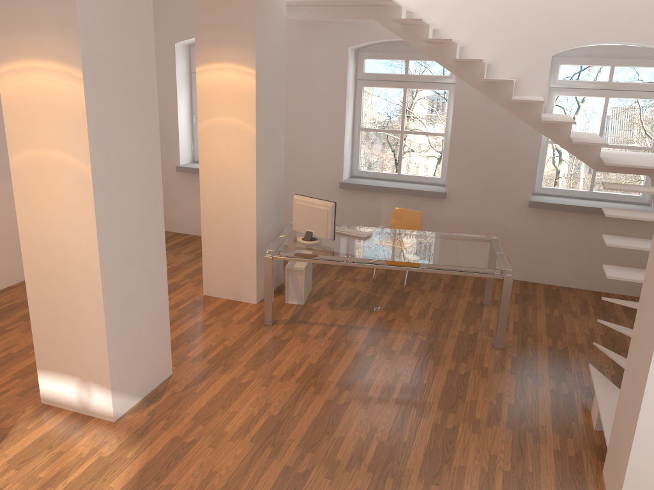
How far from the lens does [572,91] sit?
6424 mm

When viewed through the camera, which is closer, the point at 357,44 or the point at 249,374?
the point at 249,374

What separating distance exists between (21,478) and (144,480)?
716 millimetres

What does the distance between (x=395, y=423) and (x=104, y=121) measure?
2771 millimetres

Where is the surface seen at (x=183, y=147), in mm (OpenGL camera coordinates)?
(-2029, 1378, -8016)

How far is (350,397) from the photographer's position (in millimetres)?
4293

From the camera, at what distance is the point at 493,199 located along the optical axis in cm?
671

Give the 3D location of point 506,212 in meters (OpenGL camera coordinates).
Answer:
(2.12, 0.39, -6.70)

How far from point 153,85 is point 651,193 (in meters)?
4.15

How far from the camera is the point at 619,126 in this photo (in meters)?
7.93

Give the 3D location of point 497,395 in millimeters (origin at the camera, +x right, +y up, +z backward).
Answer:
(1318, -1165, -4387)

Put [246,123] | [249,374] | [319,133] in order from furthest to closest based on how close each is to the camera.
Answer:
[319,133] → [246,123] → [249,374]

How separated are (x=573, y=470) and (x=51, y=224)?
3.65 metres

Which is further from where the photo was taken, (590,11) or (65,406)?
(590,11)

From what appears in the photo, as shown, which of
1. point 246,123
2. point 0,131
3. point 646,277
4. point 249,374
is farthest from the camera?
point 0,131

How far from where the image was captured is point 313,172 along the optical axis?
7.37 metres

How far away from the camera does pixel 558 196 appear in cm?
678

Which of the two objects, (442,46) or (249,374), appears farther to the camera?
(442,46)

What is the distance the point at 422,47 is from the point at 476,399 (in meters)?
3.58

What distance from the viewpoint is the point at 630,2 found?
5.74 m

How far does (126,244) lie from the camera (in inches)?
148

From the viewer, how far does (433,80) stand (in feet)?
22.6

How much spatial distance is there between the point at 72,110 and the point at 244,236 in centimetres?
262
